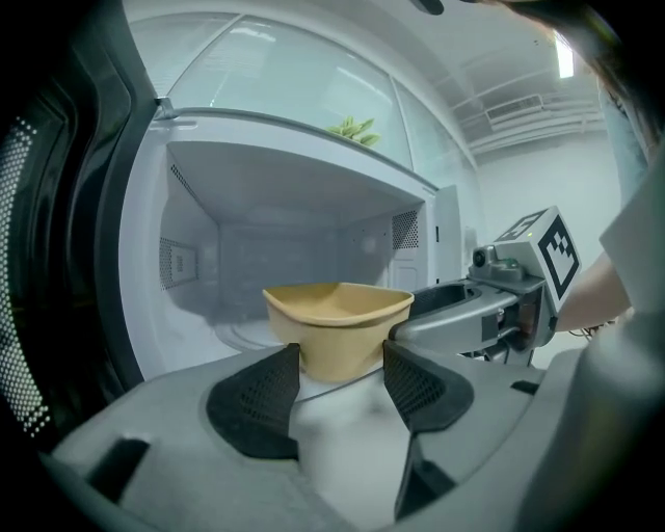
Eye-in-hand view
**Question:** Hey, which is nearer the camera, point <462, 247> or point <461, 314>?
**Answer:** point <461, 314>

**Question:** In terms of distance from the camera, does point <328, 153> exceed point <453, 239>?
**Answer:** No.

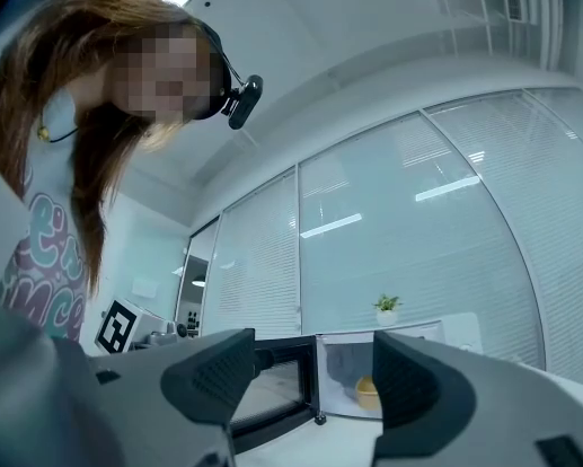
**Question:** Hey, which is nearer the camera, point <342, 360> or the open door located at <280, 386>?
**Answer:** open door located at <280, 386>

**Question:** In terms of distance from the camera, does the container located at <367, 388> exceed point <409, 262>?
**Answer:** No.

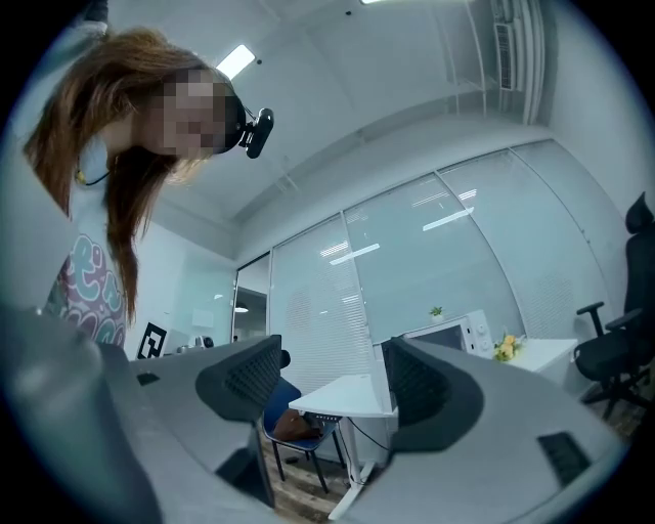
**Question:** Hey, which is nearer the camera, point <448, 166> or the blue chair located at <282, 397>?
**Answer:** blue chair located at <282, 397>

**Question:** In terms of distance from the camera, does point <380, 138> exceed point <226, 209>?
**Answer:** No.

